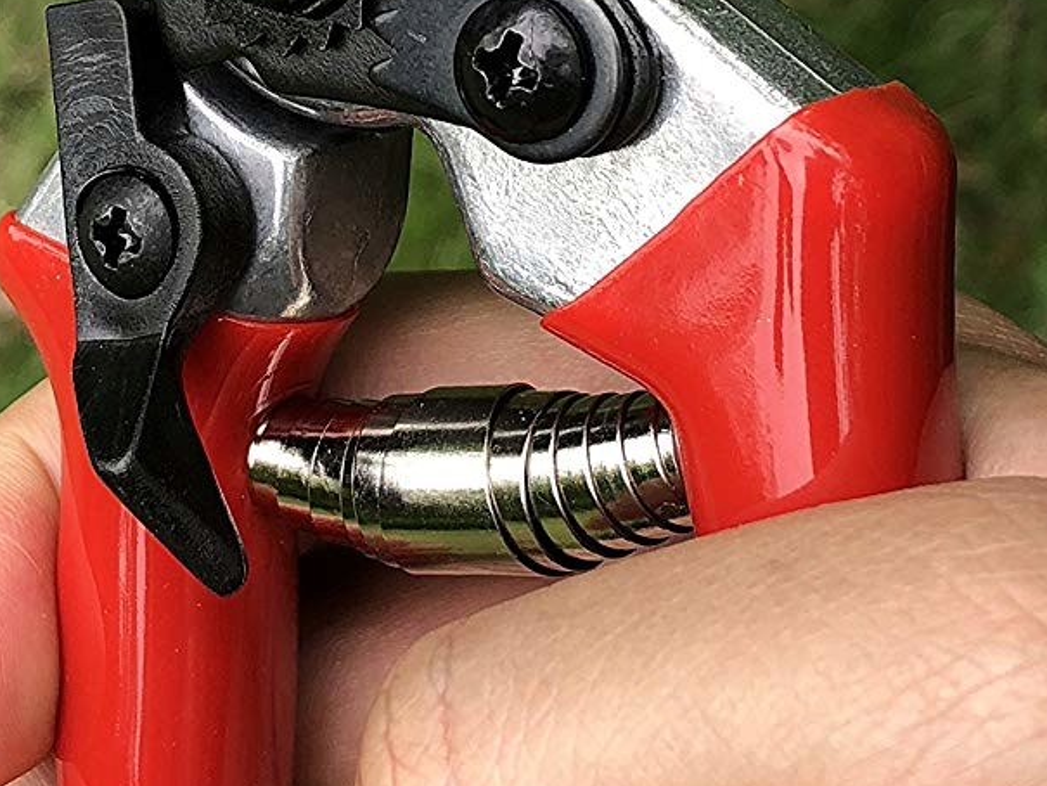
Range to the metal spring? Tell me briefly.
From the viewpoint of this photo, the metal spring is 9.7 inches away.
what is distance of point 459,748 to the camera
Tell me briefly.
In camera coordinates, point 459,748 has a depth of 9.1 inches.
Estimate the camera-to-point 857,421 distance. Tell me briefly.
From the lens, point 857,421 is about 8.9 inches away.
